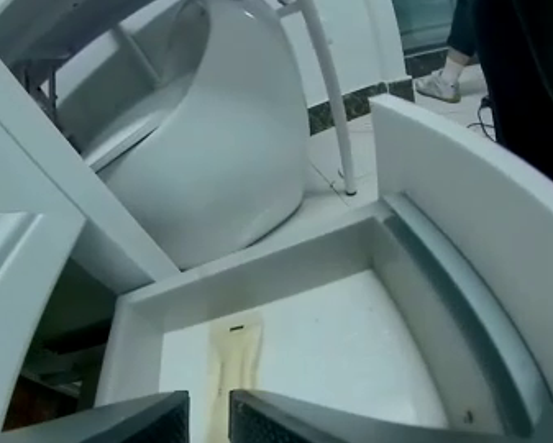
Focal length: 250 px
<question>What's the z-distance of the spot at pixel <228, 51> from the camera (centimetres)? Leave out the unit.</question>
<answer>46.0</answer>
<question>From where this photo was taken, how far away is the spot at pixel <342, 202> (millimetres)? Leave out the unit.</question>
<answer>744</answer>
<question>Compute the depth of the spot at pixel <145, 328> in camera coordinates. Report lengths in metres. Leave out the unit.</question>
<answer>0.179</answer>
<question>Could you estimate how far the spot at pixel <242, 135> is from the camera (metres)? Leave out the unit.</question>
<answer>0.526</answer>
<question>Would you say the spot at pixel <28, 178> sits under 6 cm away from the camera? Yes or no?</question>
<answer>no</answer>
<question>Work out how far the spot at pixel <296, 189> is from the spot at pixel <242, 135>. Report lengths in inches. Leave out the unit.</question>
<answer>9.4</answer>
